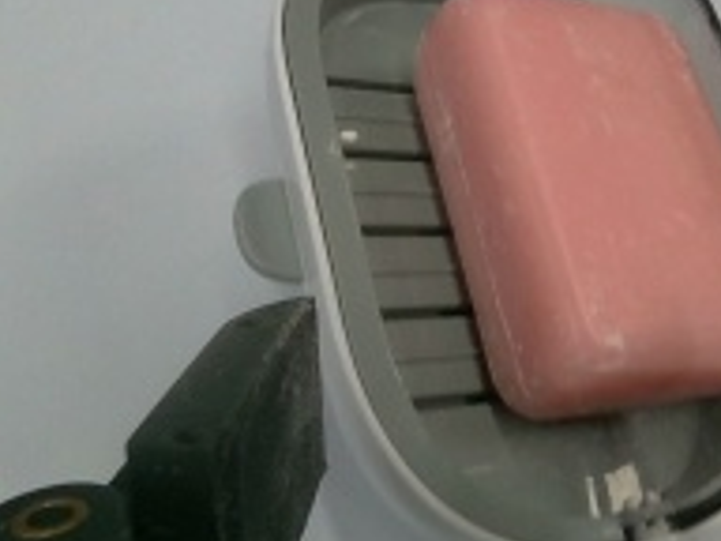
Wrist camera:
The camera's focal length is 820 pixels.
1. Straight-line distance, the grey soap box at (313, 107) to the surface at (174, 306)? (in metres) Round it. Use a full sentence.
The real-world distance between the grey soap box at (313, 107) and the surface at (174, 306) is approximately 0.08 m.
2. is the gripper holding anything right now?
no, nothing is visibly gripped
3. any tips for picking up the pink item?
grip it gently by its sides, it may be slippery
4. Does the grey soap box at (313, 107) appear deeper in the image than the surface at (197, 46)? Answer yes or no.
no
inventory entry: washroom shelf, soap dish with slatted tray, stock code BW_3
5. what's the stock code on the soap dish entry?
the stock code is BW_3.
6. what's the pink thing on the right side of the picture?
a bar of soap
